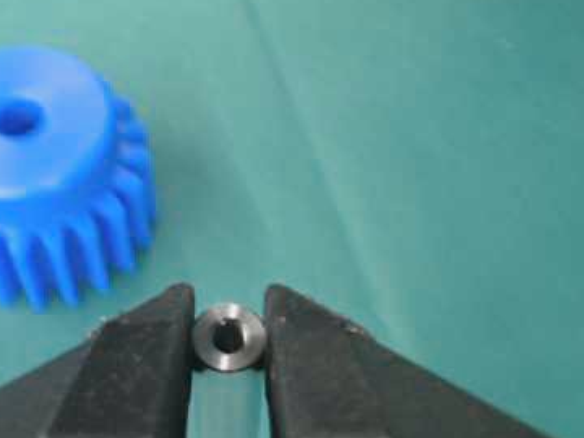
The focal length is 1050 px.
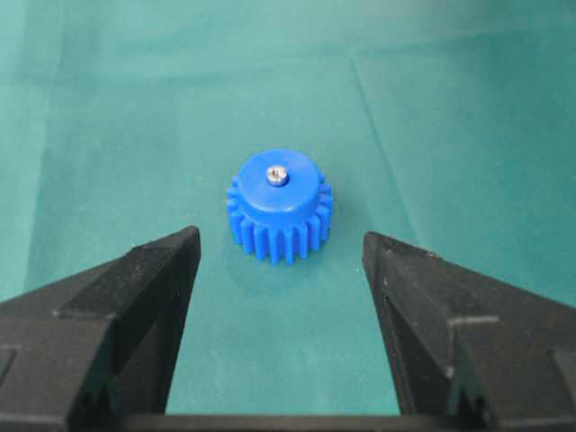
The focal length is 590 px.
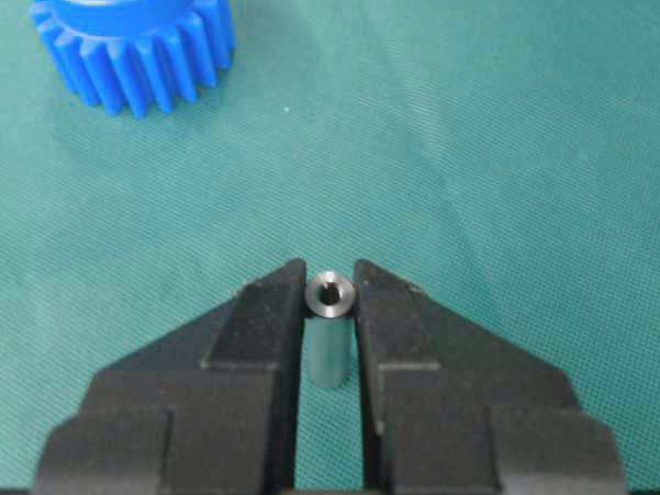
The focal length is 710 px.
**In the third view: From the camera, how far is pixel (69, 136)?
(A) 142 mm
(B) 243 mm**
B

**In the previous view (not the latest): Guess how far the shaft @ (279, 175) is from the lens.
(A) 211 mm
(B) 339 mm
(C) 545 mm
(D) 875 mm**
B

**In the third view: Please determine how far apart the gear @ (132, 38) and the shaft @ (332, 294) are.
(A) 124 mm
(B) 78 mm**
A

